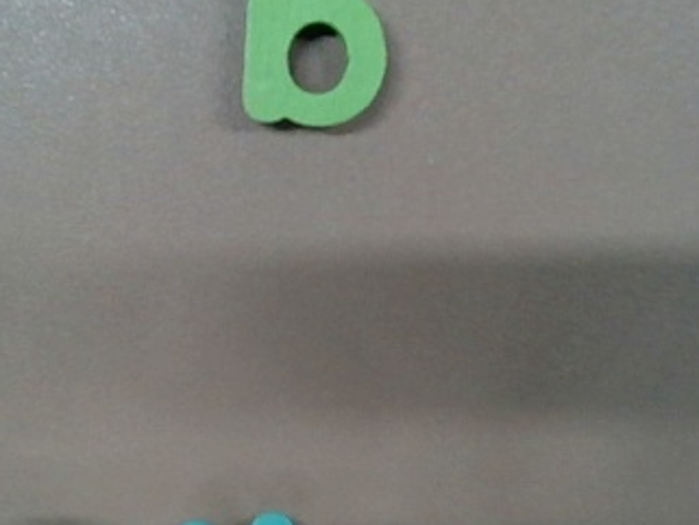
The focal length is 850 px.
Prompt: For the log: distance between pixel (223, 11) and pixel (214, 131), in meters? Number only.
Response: 0.021

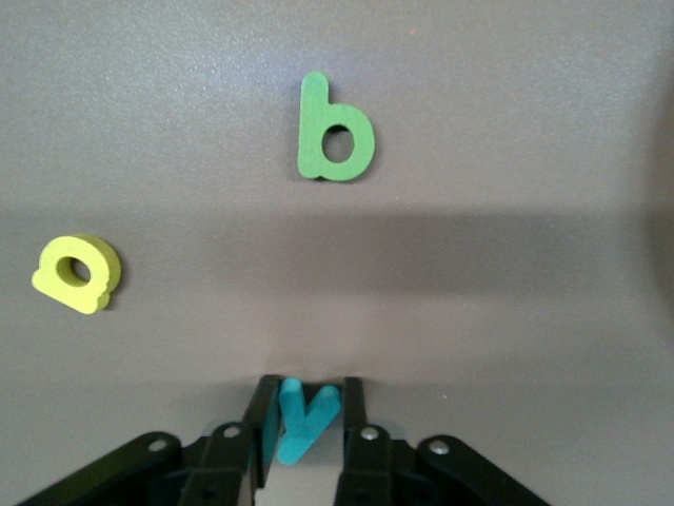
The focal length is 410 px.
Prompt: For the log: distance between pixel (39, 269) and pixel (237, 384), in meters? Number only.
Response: 0.080

